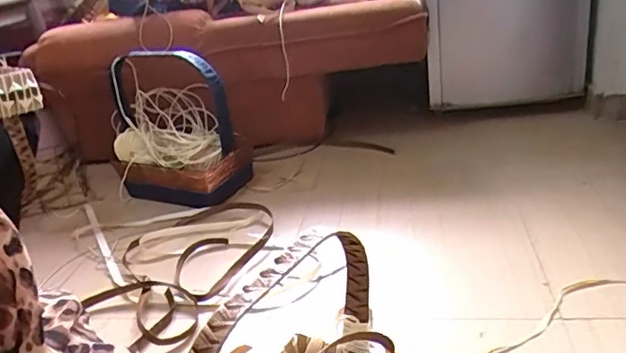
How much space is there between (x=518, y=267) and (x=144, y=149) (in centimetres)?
115.7

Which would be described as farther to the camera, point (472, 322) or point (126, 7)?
point (126, 7)

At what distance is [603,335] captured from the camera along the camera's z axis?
1.00 meters

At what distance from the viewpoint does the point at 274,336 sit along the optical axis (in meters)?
1.24

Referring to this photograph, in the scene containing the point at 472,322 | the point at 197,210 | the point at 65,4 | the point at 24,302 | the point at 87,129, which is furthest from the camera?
the point at 65,4

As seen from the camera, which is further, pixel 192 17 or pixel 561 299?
pixel 192 17

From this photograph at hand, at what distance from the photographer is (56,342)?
0.27 meters

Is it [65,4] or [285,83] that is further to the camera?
[65,4]

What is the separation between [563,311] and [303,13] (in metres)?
1.20

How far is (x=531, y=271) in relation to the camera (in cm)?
120.4

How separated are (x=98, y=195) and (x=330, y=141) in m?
0.90

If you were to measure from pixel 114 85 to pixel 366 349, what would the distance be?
1.30m

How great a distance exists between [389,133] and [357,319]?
1.32 meters

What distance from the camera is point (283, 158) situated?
6.158 feet

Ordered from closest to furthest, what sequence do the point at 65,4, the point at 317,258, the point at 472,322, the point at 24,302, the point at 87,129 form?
the point at 24,302 < the point at 472,322 < the point at 317,258 < the point at 87,129 < the point at 65,4

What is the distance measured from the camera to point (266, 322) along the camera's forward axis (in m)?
1.25

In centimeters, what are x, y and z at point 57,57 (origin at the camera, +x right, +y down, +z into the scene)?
(-88.4, -41.2, 181.6)

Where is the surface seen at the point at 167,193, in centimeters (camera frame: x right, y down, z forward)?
(-47.1, 5.4, 170.3)

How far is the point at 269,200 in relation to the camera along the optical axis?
1.69 meters

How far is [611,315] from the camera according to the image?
1.04m

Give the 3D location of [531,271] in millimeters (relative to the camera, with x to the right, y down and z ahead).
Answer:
(500, 217, 1204)

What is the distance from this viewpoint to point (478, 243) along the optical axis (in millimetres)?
1328

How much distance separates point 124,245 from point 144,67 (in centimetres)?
67.1
